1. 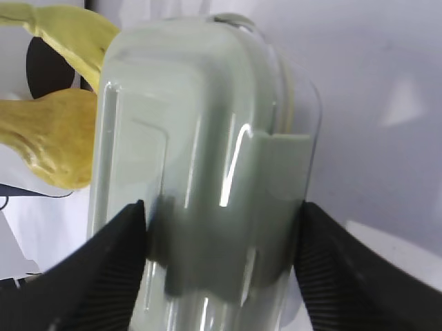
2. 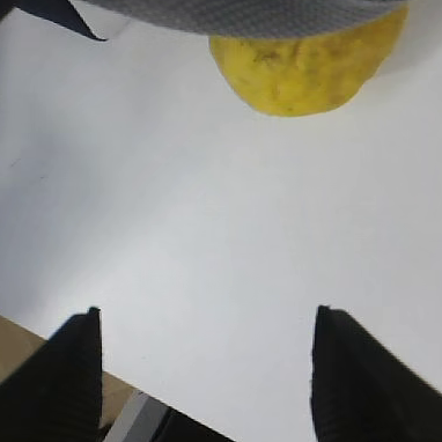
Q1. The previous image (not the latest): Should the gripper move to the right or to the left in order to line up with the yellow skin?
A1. Left.

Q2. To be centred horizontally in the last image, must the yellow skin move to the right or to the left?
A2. Left.

